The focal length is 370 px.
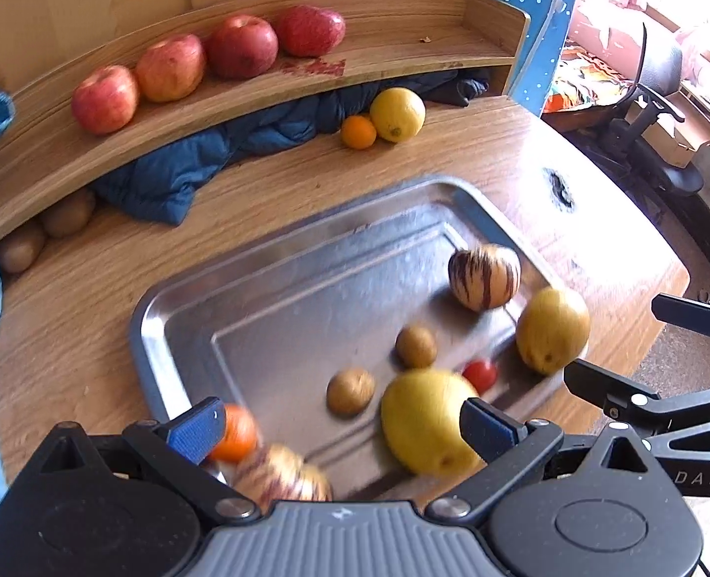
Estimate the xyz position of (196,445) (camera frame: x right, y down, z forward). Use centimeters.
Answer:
(-5.2, 5.1, 10.4)

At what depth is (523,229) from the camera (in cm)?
31.4

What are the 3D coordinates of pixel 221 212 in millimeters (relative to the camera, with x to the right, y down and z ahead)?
(-113, -66, 296)

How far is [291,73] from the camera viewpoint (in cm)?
30.7

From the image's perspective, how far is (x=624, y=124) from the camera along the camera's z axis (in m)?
1.151

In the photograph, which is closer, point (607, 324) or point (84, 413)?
point (84, 413)

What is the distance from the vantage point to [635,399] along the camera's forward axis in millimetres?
113

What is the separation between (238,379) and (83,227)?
0.218 meters

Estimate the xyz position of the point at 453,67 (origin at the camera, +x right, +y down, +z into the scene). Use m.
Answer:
(0.117, -0.262, 0.365)

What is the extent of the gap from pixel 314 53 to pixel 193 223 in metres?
0.209

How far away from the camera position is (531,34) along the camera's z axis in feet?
1.451

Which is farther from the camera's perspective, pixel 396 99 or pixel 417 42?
pixel 417 42

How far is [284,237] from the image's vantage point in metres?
0.268

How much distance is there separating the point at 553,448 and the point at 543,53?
2.147 feet

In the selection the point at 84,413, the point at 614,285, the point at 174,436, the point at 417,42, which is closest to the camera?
the point at 174,436

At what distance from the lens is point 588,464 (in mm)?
65

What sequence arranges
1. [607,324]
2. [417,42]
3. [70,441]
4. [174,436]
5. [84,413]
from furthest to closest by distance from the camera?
[417,42], [607,324], [84,413], [174,436], [70,441]

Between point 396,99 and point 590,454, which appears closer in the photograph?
point 590,454

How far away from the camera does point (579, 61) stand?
1.535 metres

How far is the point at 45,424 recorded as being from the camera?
18.4 centimetres

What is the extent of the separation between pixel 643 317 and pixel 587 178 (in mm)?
188

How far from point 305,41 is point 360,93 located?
0.266 ft

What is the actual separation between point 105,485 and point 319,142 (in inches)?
13.94
